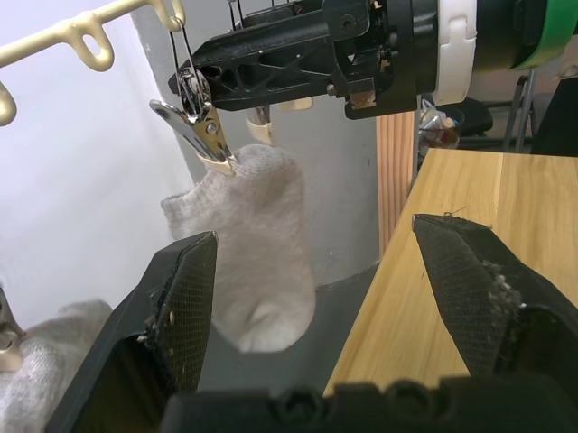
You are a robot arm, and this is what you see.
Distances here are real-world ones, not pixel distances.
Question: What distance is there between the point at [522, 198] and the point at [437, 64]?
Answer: about 43 cm

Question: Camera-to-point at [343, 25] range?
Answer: about 12 cm

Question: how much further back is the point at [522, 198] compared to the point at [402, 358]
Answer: about 16 cm

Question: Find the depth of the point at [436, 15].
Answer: about 12 cm

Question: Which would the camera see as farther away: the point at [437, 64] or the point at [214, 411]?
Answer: the point at [437, 64]

